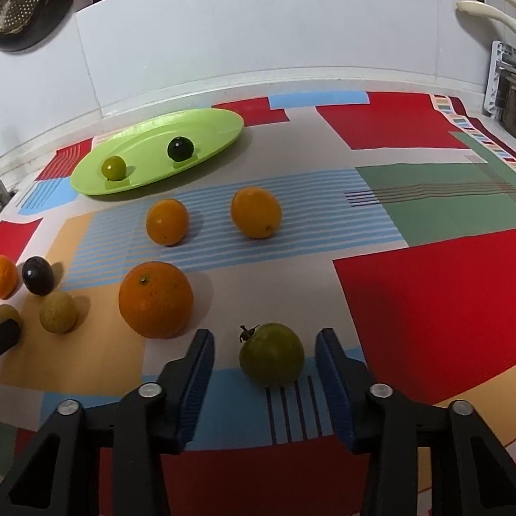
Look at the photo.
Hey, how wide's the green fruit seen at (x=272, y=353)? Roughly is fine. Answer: 1 inch
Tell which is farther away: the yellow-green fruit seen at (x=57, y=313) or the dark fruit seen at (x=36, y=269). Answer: the dark fruit
